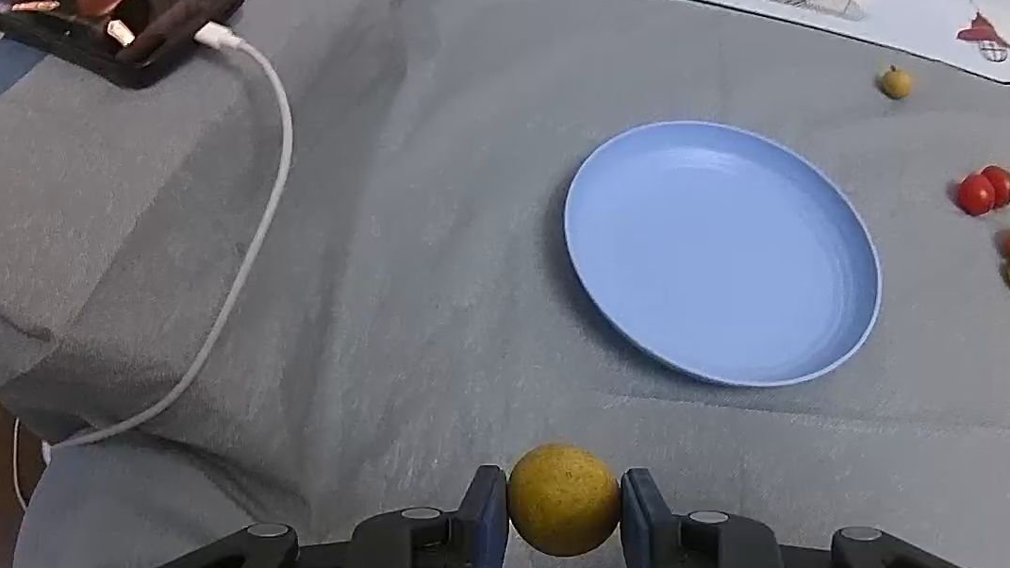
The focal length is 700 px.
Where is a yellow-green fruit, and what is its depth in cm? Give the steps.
Position in the image: (564, 491)
Endpoints: (563, 444), (563, 556)
Span in the image = 556 − 444 = 112 px
Real span ≈ 2.3 cm
Distance = focal length × real span ÷ span in the image = 700 × 2.3 ÷ 112 = 14.4 cm
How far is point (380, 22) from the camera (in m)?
0.39
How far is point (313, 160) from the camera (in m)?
0.34
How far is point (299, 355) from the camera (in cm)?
31.3
